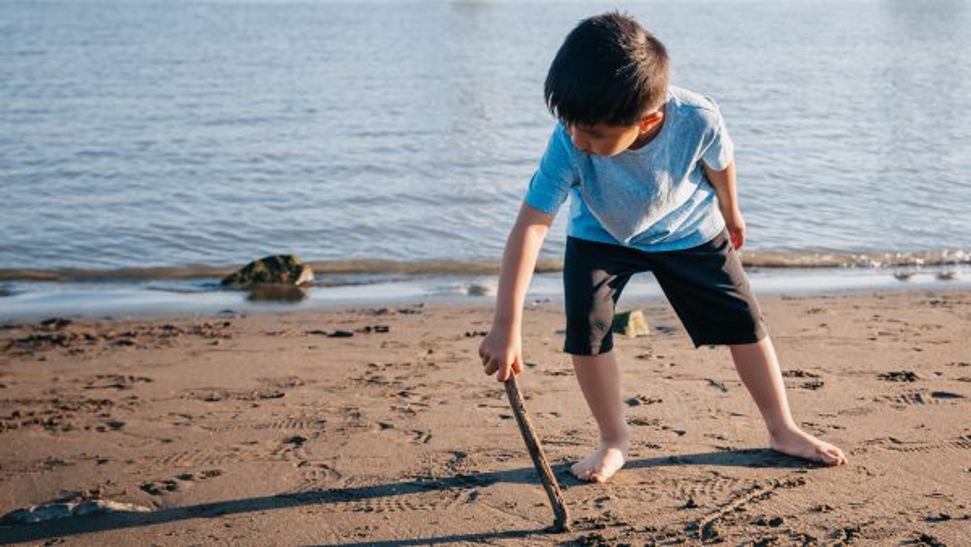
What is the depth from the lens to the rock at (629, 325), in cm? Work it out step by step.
Edge pixels: (612, 326), (649, 326)
Actual size across the view ~ 18.1 cm
Size in pixels = 649 - 612 = 37 px
Focal length ~ 1230 px
Distance = focal length * actual size / size in pixels = 1230 * 18.1 / 37 = 601.7 cm
